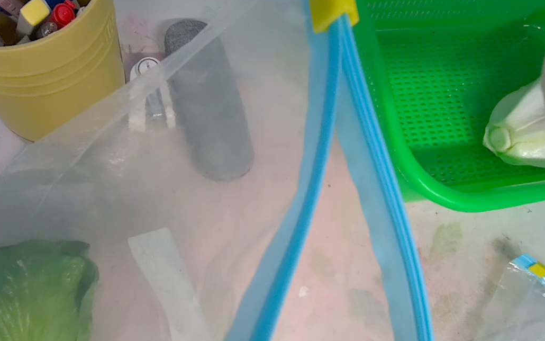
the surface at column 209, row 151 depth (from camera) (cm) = 35.5
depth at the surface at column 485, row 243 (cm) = 40.6
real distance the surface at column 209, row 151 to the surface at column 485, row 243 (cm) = 30.8
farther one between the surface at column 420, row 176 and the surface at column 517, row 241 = surface at column 517, row 241
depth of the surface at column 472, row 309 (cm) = 37.7
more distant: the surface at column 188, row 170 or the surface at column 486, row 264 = surface at column 486, row 264
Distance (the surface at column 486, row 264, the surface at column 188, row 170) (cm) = 32.4
